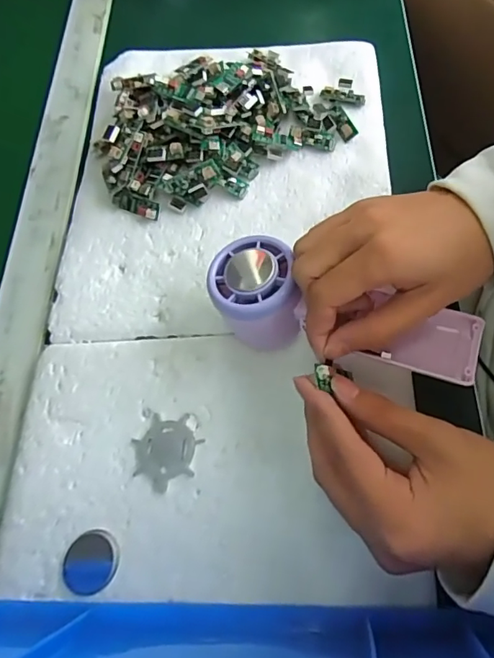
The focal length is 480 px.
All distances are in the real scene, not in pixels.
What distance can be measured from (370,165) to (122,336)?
0.733 ft

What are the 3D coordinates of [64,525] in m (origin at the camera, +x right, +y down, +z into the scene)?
(-0.099, 0.106, 0.340)

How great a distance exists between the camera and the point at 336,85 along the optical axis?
38.3cm

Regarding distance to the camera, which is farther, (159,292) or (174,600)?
(159,292)

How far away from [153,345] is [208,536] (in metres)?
0.12

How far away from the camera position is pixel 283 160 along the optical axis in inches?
14.79

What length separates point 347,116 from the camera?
0.37 metres

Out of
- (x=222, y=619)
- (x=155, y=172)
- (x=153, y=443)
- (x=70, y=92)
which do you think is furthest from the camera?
(x=70, y=92)

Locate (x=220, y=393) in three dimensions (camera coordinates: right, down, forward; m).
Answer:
(-0.013, 0.036, 0.340)

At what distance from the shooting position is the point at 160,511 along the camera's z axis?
33.1 centimetres

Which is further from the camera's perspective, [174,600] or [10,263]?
[10,263]

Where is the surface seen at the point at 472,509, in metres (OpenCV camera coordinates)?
(0.108, 0.082, 0.235)

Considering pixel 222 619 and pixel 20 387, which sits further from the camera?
pixel 20 387

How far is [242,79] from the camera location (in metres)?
0.37

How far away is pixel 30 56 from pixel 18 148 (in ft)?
0.53

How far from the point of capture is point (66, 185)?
1.382 ft

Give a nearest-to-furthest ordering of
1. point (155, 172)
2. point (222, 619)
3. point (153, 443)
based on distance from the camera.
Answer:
point (222, 619)
point (153, 443)
point (155, 172)

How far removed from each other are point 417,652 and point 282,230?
10.14 inches

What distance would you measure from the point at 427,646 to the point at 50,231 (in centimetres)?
36.9

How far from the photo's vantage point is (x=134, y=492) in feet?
1.10

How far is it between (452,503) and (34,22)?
0.71 meters

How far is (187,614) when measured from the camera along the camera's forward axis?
12.00 inches

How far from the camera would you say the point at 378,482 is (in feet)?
0.81
